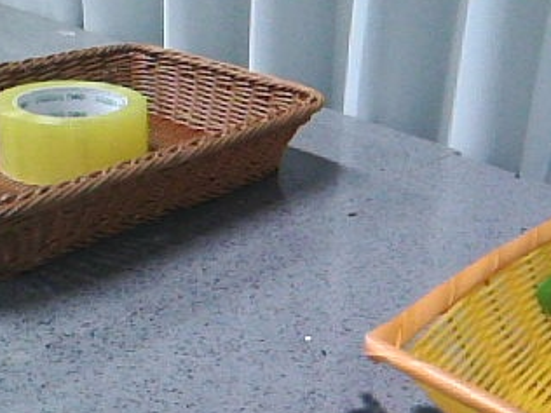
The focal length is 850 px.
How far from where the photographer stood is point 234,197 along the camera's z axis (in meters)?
0.678

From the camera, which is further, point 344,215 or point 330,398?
point 344,215

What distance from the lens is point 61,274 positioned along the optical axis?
55.7 centimetres

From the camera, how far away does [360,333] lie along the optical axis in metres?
0.506

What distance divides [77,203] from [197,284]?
0.087 metres

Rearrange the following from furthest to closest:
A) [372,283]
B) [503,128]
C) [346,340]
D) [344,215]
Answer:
1. [503,128]
2. [344,215]
3. [372,283]
4. [346,340]

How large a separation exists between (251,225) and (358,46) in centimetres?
29.4

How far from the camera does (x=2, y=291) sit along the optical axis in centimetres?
53.7

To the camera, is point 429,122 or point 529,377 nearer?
point 529,377

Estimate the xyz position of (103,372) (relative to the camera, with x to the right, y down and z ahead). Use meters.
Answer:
(-0.089, 0.087, 0.465)

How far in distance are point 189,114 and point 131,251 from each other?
0.230 meters

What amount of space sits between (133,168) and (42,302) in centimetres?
9.7

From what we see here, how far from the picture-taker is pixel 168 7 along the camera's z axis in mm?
975

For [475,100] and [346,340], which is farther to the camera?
[475,100]

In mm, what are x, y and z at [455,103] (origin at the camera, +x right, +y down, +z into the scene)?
(174, -100, 817)

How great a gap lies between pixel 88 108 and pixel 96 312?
237mm

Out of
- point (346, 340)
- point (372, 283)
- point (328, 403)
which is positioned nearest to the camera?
point (328, 403)

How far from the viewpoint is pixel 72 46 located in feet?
3.458

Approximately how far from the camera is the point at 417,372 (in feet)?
1.185

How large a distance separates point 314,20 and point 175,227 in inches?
14.19

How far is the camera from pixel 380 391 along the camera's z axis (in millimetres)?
454

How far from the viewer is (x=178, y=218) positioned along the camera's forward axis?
63.8 centimetres

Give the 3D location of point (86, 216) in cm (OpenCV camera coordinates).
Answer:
(-11.4, 0.7, 54.5)
